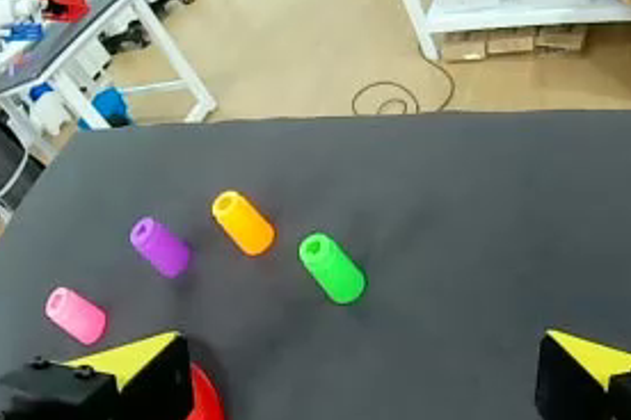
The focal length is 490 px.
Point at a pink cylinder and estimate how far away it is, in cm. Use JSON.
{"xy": [74, 313], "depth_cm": 38.6}
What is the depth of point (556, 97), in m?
1.507
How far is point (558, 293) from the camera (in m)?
0.288
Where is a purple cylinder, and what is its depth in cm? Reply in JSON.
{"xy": [156, 243], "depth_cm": 40.3}
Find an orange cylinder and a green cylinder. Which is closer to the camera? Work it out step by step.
Orange cylinder: pixel (236, 215), depth ≈ 39.2 cm
Green cylinder: pixel (323, 256), depth ≈ 32.3 cm
Depths: 32.3 < 39.2
Closer to the camera: green cylinder
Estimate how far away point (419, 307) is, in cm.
32.1
